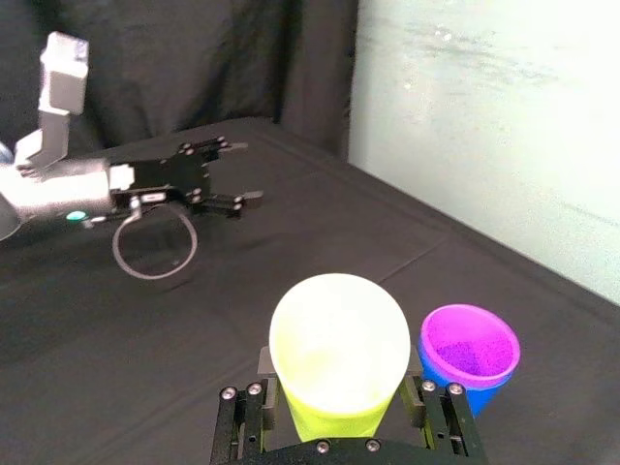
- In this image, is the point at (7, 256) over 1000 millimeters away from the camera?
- No.
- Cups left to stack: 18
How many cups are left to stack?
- 18 cups
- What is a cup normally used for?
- Holding drinks
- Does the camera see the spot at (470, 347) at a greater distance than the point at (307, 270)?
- No.
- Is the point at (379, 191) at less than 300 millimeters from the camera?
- No.
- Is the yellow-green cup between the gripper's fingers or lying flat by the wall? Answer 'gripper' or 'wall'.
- Gripper
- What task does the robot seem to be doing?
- Picking up or moving cups
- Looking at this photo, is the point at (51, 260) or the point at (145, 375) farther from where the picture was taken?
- The point at (51, 260).
